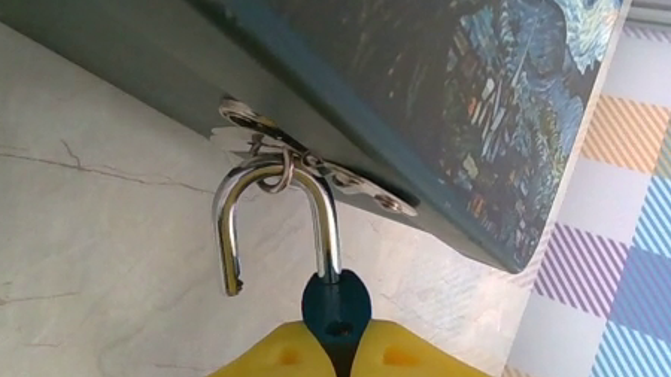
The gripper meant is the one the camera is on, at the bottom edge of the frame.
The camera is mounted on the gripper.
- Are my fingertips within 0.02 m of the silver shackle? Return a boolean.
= False
